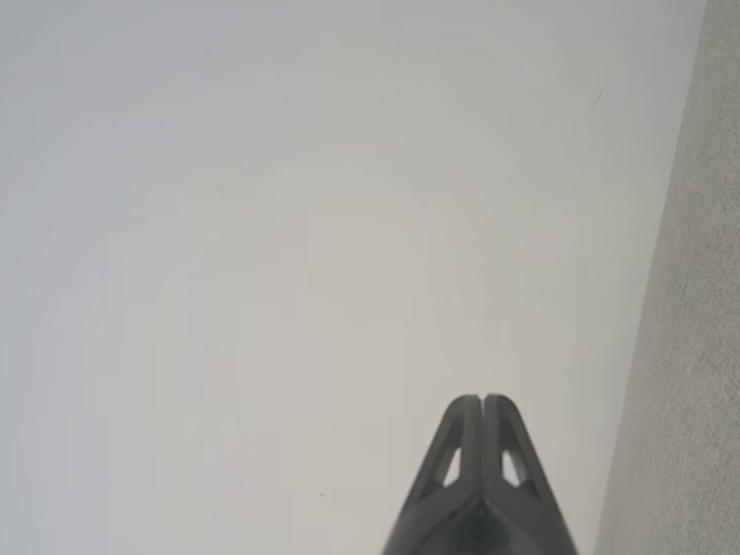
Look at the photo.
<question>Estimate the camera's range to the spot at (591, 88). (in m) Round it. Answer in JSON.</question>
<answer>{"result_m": 0.49}</answer>
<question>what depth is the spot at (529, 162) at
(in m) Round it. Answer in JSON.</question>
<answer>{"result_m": 0.52}</answer>
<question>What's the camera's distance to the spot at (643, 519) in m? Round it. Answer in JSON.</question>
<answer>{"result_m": 0.35}</answer>
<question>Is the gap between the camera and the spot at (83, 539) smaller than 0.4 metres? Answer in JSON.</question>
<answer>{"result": false}</answer>
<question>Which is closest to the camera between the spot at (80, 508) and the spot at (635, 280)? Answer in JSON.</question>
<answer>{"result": "spot at (635, 280)"}</answer>
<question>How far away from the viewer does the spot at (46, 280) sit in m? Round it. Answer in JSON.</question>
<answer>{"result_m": 0.61}</answer>
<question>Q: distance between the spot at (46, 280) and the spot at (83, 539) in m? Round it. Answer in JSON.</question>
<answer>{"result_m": 0.35}</answer>
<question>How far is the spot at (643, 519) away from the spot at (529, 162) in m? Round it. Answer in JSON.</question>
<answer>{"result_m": 0.32}</answer>
